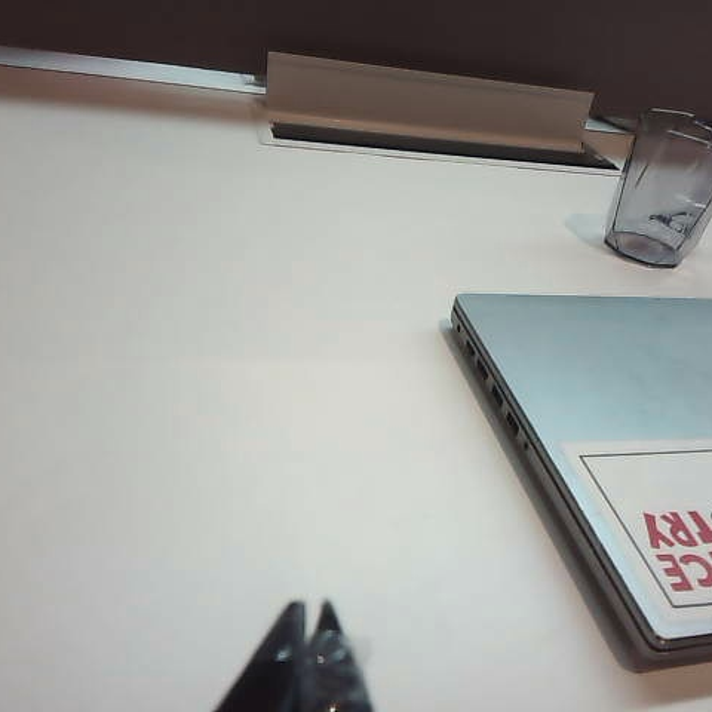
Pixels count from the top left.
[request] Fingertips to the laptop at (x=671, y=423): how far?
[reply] The gap is 289 millimeters.
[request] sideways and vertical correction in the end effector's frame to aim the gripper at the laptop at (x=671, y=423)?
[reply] It's 155 millimeters to the right and 113 millimeters down in the gripper's frame.
